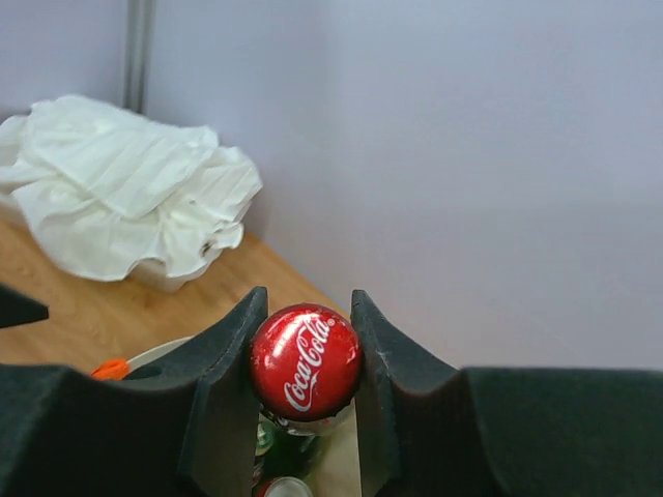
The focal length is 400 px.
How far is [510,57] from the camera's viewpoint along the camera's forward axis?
17.12 inches

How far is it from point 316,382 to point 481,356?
0.611 m

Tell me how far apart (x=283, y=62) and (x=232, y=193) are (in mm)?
206

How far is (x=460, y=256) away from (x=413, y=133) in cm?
18.5

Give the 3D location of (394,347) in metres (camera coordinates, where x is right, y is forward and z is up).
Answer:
(0.015, 0.090, -0.023)

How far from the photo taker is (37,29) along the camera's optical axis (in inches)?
22.33

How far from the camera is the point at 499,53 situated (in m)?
0.438

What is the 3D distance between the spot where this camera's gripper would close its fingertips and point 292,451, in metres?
0.352

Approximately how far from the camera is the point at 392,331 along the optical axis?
10.1 centimetres

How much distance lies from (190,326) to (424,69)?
0.483m

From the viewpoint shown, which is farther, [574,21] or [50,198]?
[50,198]

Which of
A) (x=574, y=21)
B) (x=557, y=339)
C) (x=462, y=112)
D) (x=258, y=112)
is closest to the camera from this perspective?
(x=574, y=21)

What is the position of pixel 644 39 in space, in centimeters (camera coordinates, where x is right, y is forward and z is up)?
(29.7, 37.5, 19.3)

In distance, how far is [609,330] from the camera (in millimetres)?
510

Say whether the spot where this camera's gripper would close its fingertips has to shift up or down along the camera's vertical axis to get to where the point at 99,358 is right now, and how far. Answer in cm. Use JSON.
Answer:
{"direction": "down", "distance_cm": 13.1}

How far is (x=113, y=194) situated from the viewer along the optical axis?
0.521m

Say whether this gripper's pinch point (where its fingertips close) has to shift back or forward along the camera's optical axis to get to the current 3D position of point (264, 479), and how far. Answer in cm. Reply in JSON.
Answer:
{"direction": "forward", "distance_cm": 26.9}

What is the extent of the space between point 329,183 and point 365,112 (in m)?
0.130

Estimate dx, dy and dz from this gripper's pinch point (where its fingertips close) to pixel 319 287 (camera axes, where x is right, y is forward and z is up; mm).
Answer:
(-10, 610, -58)

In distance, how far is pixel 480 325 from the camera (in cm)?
61.0

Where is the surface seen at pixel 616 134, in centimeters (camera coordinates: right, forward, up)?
(30.1, 41.6, 11.7)

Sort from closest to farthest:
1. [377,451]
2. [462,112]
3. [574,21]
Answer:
[377,451] < [574,21] < [462,112]

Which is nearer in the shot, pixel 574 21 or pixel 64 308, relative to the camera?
pixel 574 21

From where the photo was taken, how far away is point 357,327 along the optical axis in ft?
0.378

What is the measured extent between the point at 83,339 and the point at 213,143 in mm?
361

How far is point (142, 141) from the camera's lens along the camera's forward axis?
0.539 meters

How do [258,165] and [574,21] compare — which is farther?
[258,165]
